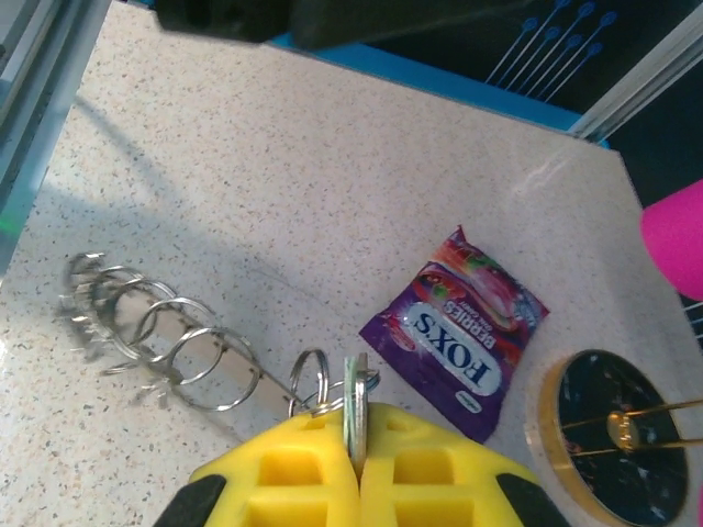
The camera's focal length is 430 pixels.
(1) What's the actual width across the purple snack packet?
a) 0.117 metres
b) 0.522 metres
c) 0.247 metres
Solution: a
